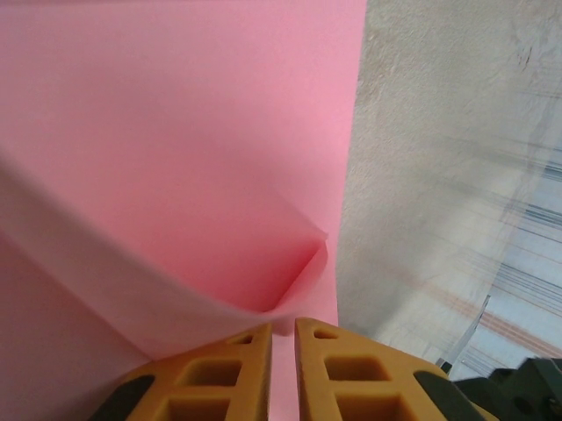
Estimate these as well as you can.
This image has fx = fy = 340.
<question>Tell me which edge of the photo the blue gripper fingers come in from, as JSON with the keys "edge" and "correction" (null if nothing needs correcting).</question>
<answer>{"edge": "bottom", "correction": "The gripper fingers are yellow-orange, not blue."}</answer>
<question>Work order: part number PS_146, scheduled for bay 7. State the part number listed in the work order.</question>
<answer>The part number listed is PS_146.</answer>
<question>From the camera's point of view, which is nearer: pixel (423, 287) or pixel (249, 131)?</question>
<answer>The closer one is pixel (249, 131).</answer>
<question>Tell me the distance from the camera to the paper located at (176, 132).</question>
<answer>54 mm or so.</answer>
<question>What's the depth of pixel (308, 171) in this frame?</question>
<answer>It's 85 mm away.</answer>
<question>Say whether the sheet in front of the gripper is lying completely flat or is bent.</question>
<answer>The sheet is bent, with part of it curling up and over itself.</answer>
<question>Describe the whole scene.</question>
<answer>A large pink sheet that looks like paper fills the left side of the view, with part of it curled over near a pair of yellow-orange gripper fingers. To its right is a pale, whitish-grey surface, with a striped pattern at the far right and a dark object in the lower right corner.</answer>
